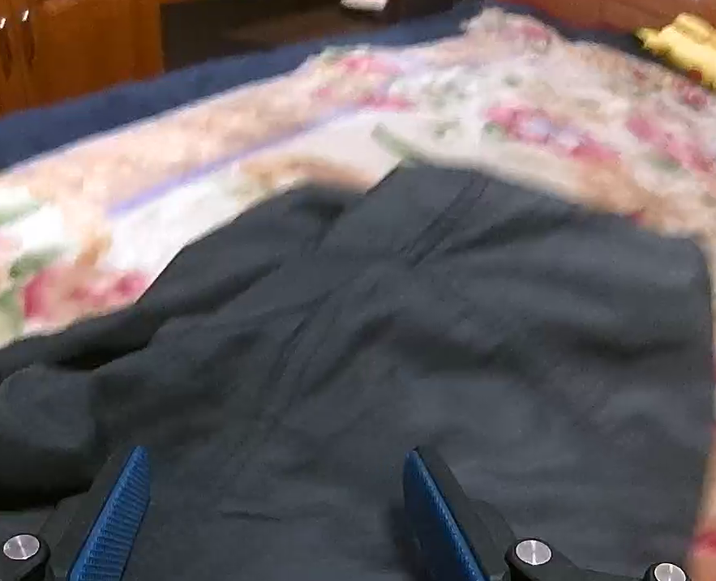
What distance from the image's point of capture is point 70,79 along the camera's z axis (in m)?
0.915

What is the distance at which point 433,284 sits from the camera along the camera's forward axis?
188 millimetres

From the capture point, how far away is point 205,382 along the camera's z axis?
14.5 cm

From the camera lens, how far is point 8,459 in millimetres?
109

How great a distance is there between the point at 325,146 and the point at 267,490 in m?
0.421

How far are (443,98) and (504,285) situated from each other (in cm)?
58.2

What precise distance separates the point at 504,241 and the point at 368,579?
0.497 ft

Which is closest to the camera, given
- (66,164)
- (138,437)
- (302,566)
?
(302,566)

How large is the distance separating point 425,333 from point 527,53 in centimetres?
123.4

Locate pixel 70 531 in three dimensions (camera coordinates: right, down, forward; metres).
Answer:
(-0.050, 0.043, 0.070)

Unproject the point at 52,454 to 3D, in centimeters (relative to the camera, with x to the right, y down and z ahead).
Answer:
(-8.4, 4.6, 11.4)

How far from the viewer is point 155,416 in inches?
5.34

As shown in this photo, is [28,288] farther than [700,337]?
Yes

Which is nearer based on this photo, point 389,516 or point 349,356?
point 389,516

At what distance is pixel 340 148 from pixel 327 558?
43.8 centimetres

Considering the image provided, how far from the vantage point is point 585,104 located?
839 mm

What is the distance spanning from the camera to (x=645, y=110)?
0.944m

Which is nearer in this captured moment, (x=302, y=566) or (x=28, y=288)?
(x=302, y=566)

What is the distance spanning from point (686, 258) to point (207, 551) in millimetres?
247

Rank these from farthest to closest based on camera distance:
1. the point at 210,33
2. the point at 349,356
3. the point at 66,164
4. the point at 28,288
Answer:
the point at 210,33 > the point at 66,164 > the point at 28,288 > the point at 349,356

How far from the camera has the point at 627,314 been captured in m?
0.185

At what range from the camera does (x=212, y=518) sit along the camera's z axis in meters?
0.120

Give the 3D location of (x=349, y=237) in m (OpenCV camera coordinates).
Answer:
(-0.003, -0.022, 0.207)
